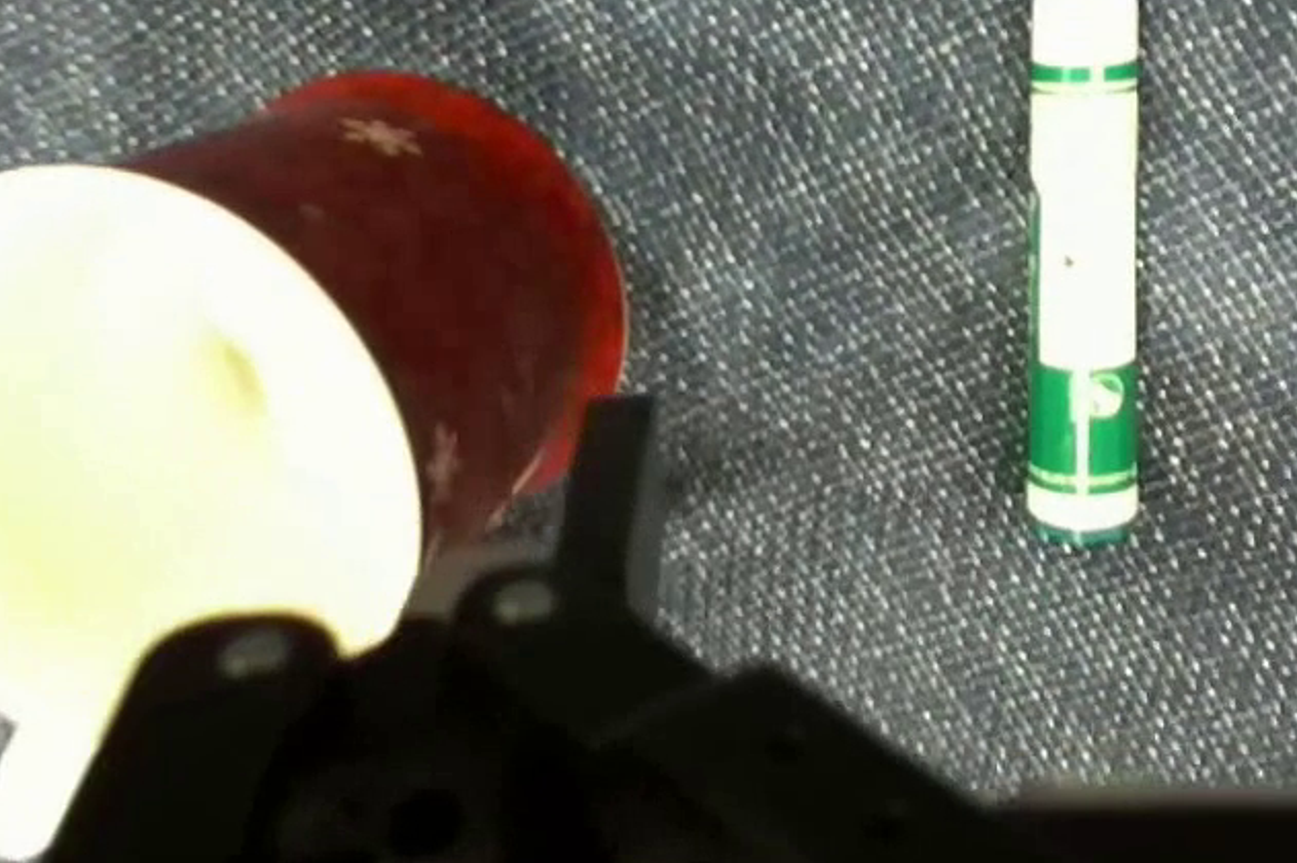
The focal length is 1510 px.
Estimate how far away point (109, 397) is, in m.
0.214
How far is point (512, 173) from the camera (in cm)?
26.3
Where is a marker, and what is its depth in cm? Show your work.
Location: (1086, 177)
Opposite edges: (1028, 148), (1139, 149)
Size in the image = √((1139 − 1028)² + (149 − 148)²) = 111 px
Real size ≈ 1.8 cm
Distance from the camera = focal length × real size ÷ size in the image = 1510 × 1.8 ÷ 111 = 24.5 cm
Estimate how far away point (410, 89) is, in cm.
27.4
